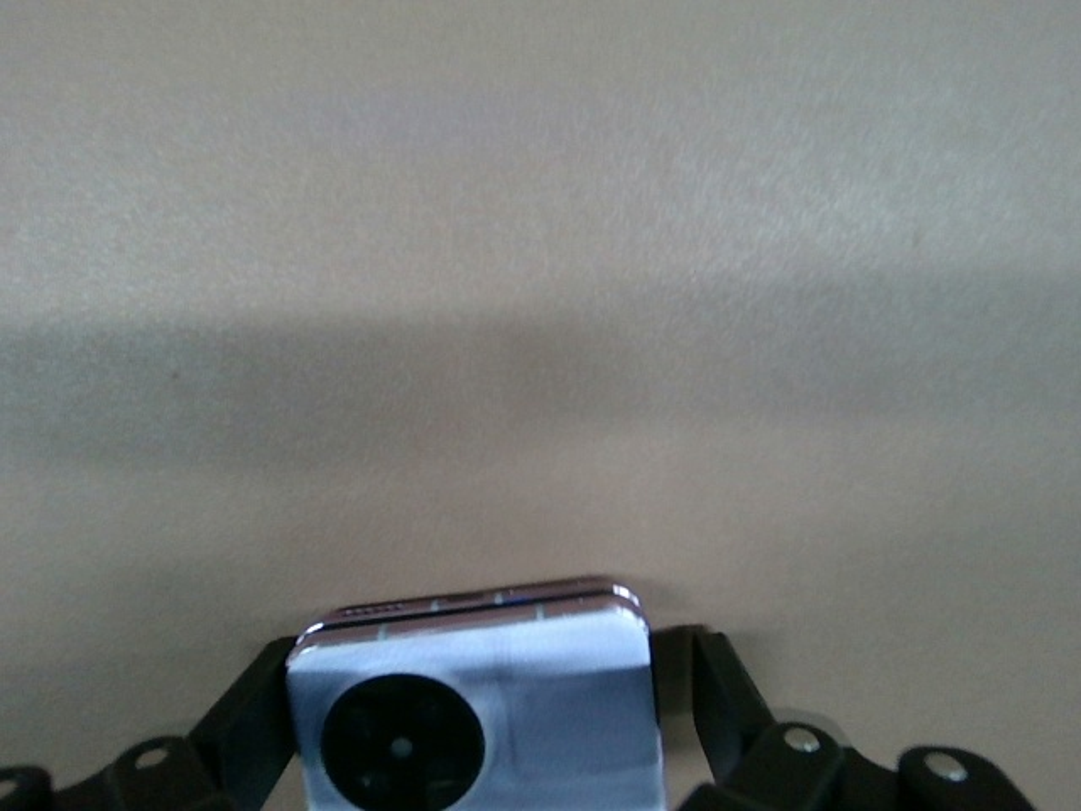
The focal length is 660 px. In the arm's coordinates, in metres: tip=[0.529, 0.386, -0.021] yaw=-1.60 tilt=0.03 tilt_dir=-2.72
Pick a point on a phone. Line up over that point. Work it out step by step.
Phone: pixel (473, 710)
Going straight down, the gripper lands at: (501, 646)
Offset right in the picture ≈ -0.003 m
Offset up in the picture ≈ 0.006 m (measured in the arm's xy plane; from this camera angle, the point appears below the landing spot)
Picture right, in the arm's axes = (cos(yaw), sin(yaw)) = (cos(-1.60), sin(-1.60)) = (-0.029, -1.000)
Picture up, in the arm's axes = (-sin(yaw), cos(yaw)) = (1.000, -0.029)
Move = offset right · picture right + offset up · picture up = -0.003 · (-0.029, -1.000) + 0.006 · (1.000, -0.029) = (0.006, 0.003) m
Target = tip + move = (0.529, 0.386) + (0.006, 0.003) = (0.535, 0.389) m
Distance to move = √(0.006² + 0.003²) = 0.007 m
Lined up before the move (within 0.02 m)? 0.007 < 0.02, so yes
